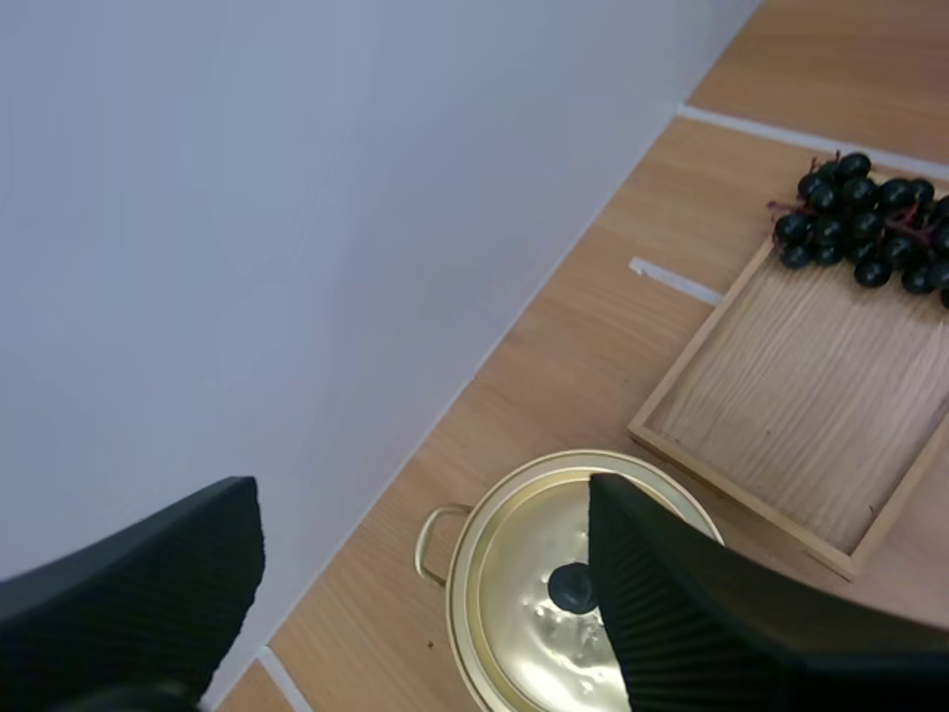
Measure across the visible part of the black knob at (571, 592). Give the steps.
Physical size: about 2.5 cm
Edges: (565, 566), (576, 613)
Size in pixels = sqrt((576 - 565)^2 + (613 - 566)^2) = 48 px
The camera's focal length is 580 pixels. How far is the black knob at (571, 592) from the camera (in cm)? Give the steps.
Depth = focal length * physical size / size in pixels = 580 * 2.5 / 48 = 30.2 cm
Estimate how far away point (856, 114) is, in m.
0.47
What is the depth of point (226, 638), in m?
0.10
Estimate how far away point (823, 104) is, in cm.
48.9
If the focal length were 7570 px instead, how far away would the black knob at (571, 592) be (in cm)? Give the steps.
Depth = focal length * physical size / size in pixels = 7570 * 2.5 / 48 = 394.3 cm
